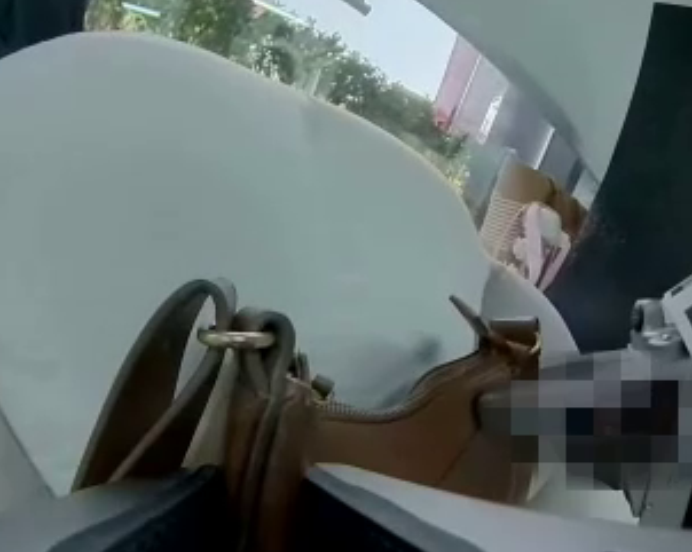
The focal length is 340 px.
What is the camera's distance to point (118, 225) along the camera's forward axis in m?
0.14

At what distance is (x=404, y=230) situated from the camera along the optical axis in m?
0.28

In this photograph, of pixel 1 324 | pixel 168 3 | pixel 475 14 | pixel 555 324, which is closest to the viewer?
pixel 1 324

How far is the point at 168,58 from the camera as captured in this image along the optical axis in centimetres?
17.0

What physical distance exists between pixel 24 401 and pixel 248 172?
0.17 m

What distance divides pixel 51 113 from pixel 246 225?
4.69 inches

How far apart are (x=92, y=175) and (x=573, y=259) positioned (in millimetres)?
728

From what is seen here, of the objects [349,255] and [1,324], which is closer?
[1,324]

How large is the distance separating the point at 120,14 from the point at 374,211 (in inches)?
65.92

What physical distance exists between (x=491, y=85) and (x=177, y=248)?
893 millimetres

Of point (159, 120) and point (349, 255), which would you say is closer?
point (159, 120)

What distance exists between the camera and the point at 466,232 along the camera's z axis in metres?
0.34

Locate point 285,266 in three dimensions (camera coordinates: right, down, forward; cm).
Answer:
(-3.6, -0.6, 20.5)

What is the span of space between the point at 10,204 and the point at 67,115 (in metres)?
0.05

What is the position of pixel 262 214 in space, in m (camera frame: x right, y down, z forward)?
(-0.049, -0.037, 0.200)

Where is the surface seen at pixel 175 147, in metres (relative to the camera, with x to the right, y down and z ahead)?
(-0.088, -0.071, 0.163)

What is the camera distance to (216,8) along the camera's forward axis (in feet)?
3.95

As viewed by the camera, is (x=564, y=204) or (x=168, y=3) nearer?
(x=564, y=204)

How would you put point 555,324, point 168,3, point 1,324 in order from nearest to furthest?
1. point 1,324
2. point 555,324
3. point 168,3

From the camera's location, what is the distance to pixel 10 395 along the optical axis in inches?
3.80

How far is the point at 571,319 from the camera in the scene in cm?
62.5

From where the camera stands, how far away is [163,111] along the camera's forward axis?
0.16 metres

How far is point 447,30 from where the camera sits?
1.962ft
